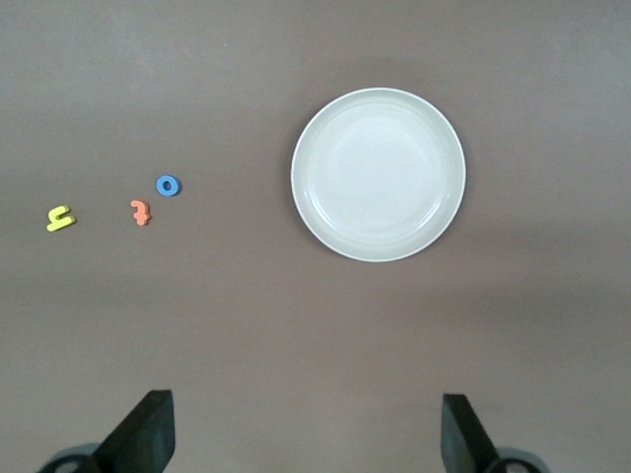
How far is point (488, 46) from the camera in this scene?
0.501 meters

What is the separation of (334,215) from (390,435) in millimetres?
321

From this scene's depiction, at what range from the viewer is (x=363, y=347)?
0.598 meters

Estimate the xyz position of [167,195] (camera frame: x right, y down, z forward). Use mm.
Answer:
(-179, -49, 563)

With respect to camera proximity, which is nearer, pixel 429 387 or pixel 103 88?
pixel 103 88

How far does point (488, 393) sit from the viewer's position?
1.974 feet

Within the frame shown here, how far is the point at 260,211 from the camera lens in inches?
22.24

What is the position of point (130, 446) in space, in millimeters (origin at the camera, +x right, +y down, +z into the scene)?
(-48, 55, 122)

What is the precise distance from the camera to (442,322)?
0.582 m

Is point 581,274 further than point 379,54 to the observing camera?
Yes

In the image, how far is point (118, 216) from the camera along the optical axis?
0.579 m

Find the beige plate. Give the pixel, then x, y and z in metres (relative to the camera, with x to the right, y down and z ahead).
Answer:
[379,176], at (0.077, -0.071, 0.541)

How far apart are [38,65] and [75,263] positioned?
238mm

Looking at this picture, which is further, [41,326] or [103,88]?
[41,326]

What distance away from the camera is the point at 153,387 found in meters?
0.634

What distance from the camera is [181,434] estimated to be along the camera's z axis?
2.131 ft

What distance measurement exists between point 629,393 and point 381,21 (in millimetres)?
577

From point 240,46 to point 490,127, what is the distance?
0.990 ft
